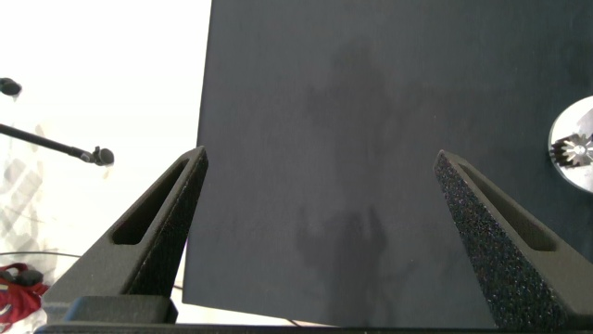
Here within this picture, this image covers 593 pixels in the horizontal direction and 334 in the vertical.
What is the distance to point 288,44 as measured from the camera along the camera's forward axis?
19.87 inches

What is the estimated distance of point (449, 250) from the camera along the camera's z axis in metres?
0.429

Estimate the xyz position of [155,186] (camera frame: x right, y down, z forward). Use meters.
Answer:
(-0.044, 0.006, 0.093)

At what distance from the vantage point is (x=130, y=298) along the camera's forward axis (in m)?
0.066

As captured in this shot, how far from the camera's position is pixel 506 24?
0.447 metres

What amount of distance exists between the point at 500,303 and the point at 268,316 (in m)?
0.439

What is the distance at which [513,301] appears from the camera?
0.077 metres

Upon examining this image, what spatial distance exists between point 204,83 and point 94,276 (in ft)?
1.640

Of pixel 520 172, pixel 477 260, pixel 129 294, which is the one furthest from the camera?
pixel 520 172

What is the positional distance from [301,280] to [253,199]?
146mm

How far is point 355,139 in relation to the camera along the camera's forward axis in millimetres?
468

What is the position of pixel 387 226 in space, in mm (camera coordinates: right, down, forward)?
(136, 90, 447)

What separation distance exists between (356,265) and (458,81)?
0.317 meters

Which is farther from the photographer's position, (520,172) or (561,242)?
(520,172)

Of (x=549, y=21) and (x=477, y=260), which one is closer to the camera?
(x=477, y=260)

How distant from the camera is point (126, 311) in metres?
0.065

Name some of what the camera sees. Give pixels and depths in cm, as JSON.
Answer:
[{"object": "silver disc", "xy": [578, 117], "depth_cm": 40.6}]

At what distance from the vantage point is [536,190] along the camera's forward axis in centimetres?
41.6
